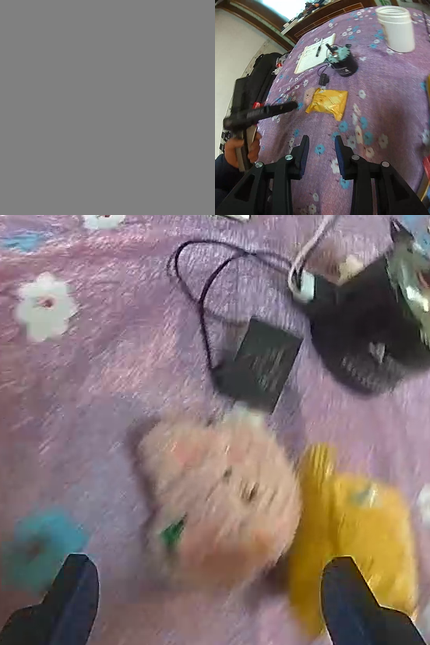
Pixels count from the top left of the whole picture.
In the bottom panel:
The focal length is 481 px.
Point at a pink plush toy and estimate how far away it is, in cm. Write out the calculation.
Position in the image: (217, 501)
Edge pixels: (209, 419), (236, 588)
Span in pixels = √((236 - 209)² + (588 - 419)²) = 171 px
Physical span ≈ 5.4 cm
Depth = focal length × physical span / span in pixels = 481 × 5.4 / 171 = 15.2 cm
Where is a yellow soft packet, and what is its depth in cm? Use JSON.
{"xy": [358, 543], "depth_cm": 15.6}
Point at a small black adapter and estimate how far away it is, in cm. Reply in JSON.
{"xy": [263, 359], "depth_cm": 18.1}
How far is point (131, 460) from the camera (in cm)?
16.0
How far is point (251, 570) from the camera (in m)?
0.141
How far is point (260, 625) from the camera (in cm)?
16.7
